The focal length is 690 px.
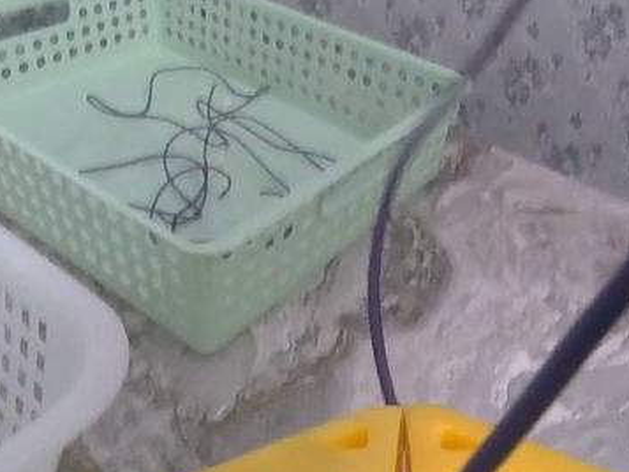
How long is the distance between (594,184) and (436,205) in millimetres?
196

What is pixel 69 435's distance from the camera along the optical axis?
0.705 feet

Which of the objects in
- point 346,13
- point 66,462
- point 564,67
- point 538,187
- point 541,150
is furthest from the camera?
point 346,13

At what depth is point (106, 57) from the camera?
24.14 inches

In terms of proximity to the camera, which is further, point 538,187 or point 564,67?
point 564,67

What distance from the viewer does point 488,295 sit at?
0.419 meters

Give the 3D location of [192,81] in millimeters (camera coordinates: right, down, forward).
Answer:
(-103, -133, 600)

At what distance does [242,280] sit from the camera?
353 millimetres

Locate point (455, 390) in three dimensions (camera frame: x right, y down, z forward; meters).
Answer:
(0.074, 0.080, 0.362)

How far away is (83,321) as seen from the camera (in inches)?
9.69

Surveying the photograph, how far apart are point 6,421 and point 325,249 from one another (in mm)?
189

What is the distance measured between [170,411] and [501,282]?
210 mm

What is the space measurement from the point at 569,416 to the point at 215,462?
17.7 cm

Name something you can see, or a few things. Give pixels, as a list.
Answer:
- dark cable (377, 273)

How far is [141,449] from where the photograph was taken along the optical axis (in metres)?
0.330

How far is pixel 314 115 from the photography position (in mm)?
566

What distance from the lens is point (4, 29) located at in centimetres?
53.9

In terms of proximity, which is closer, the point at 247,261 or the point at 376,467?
the point at 376,467
